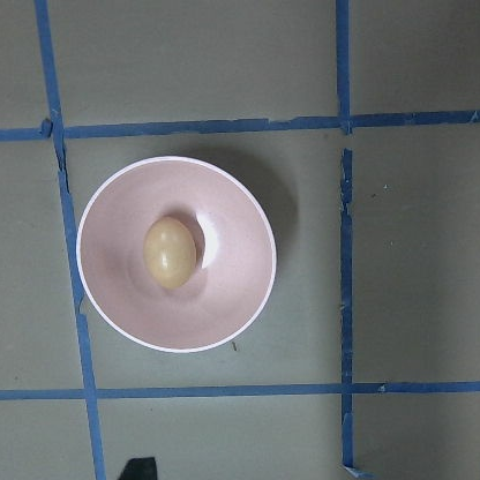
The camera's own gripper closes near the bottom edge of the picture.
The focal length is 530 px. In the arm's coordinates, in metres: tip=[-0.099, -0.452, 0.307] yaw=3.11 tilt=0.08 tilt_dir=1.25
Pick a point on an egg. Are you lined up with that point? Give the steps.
Egg: pixel (171, 254)
Spot straight below the gripper: (300, 275)
Offset right in the picture ≈ -0.104 m
Offset up in the picture ≈ 0.026 m
Picture right, in the arm's axes = (cos(yaw), sin(yaw)) = (cos(3.11), sin(3.11)) = (-1.000, 0.032)
Picture up, in the arm's axes = (-sin(yaw), cos(yaw)) = (-0.032, -1.000)
Move = offset right · picture right + offset up · picture up = -0.104 · (-1.000, 0.032) + 0.026 · (-0.032, -1.000) = (0.103, -0.029) m
Target = tip + move = (-0.099, -0.452) + (0.103, -0.029) = (0.004, -0.481) m
Distance to move = √(0.103² + (-0.029)²) = 0.107 m
Lined up (within 0.02 m)? 0.107 ≥ 0.02, so no
